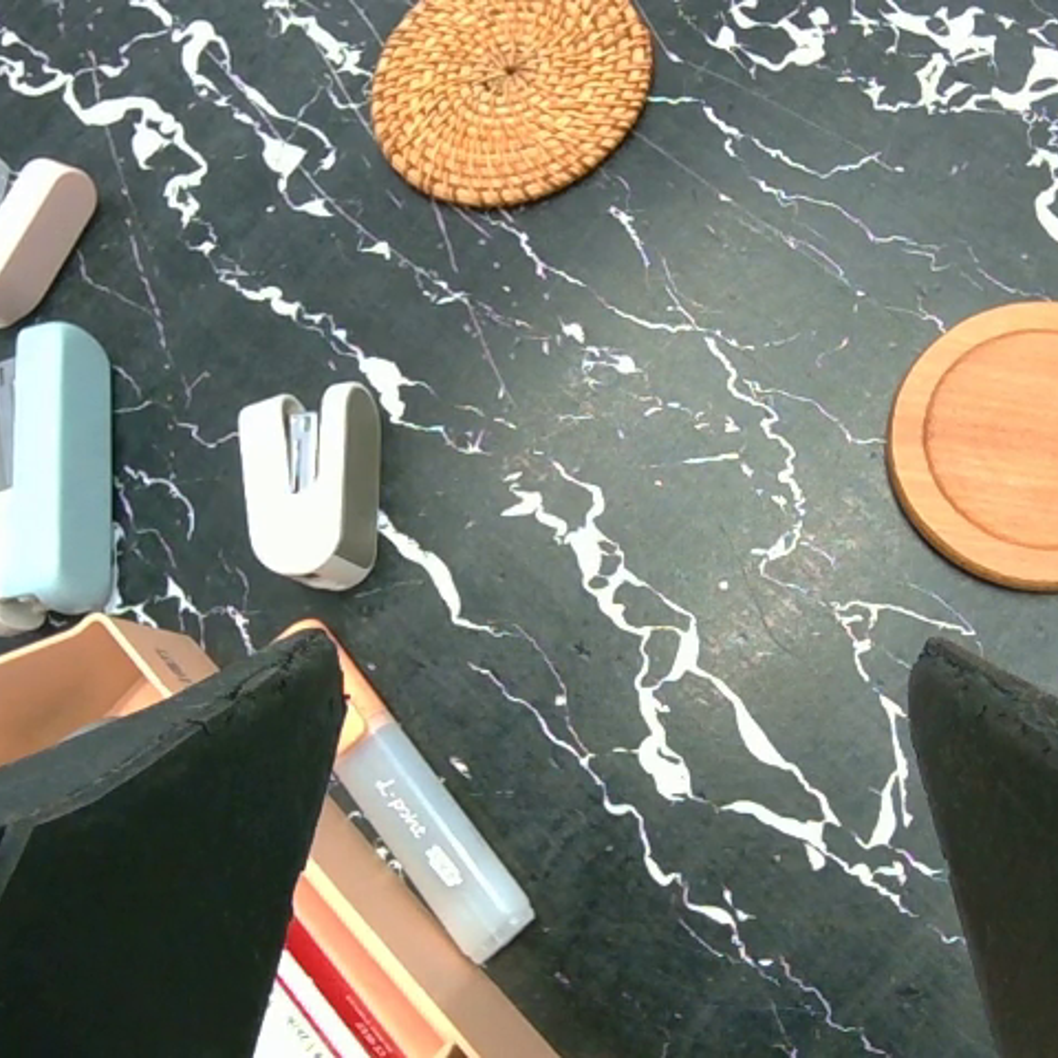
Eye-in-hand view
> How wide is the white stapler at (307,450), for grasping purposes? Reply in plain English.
I'd put it at 0.041m.
